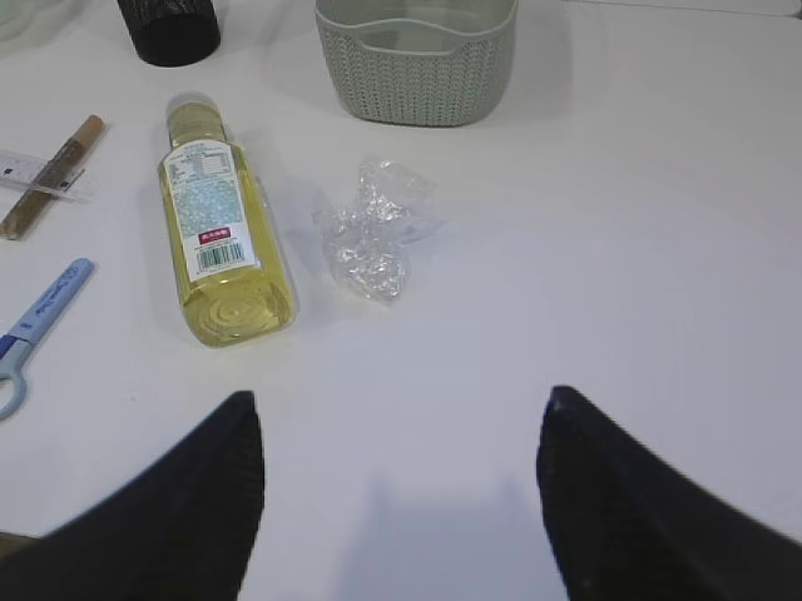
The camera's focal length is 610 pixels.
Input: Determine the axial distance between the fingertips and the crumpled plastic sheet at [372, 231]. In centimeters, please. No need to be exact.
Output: 31 cm ahead.
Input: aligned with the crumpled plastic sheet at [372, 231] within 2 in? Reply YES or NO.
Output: NO
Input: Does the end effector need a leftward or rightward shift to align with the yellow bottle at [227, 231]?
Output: Left, judging by the image.
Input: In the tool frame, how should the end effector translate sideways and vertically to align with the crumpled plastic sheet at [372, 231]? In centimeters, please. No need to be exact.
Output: Shift 1 cm to the left and 8 cm down.
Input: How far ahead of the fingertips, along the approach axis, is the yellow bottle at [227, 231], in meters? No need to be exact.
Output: About 0.24 m, forward only.
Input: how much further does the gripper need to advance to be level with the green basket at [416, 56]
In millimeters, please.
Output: 370 mm from the fingertips.
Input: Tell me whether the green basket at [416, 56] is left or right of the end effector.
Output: It's right for the green basket at [416, 56].
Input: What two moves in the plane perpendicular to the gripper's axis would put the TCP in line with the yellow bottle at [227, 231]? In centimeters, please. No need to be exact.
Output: The alignment correction needed for the yellow bottle at [227, 231] in the gripper's own frame is 10 cm to the left and 5 cm down.
